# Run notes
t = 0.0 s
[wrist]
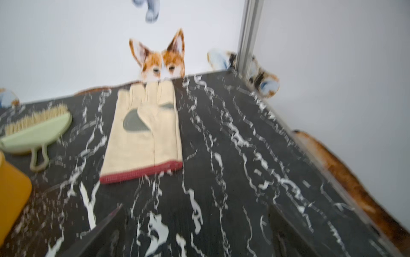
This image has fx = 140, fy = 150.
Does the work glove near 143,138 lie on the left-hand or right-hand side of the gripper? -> left
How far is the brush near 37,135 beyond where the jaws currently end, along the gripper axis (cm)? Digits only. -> 18.5
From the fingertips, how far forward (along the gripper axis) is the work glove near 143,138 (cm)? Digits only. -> 17.4
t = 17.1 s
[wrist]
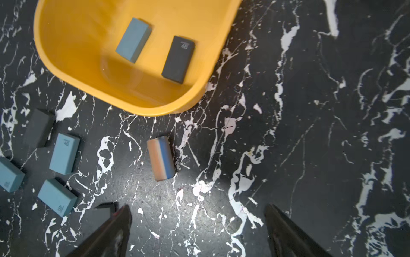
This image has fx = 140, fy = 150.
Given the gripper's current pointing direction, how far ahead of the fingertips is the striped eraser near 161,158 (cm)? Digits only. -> 6.5
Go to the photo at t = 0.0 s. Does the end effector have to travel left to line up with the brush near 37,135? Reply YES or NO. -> YES
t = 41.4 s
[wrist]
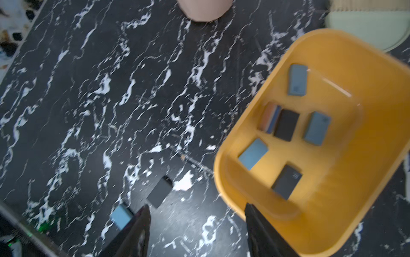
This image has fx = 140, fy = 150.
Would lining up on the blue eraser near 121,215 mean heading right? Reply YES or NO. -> NO
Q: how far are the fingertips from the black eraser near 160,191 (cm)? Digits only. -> 16.9
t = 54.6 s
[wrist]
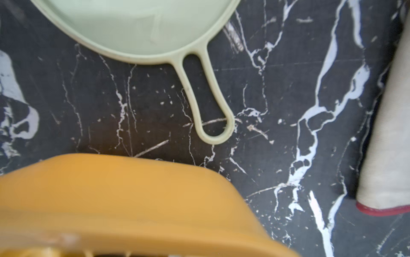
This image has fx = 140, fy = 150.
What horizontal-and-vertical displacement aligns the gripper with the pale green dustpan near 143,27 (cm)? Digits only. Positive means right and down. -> (-2.9, -9.9)
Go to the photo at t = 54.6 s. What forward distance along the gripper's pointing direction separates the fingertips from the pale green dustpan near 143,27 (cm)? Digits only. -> 2.5
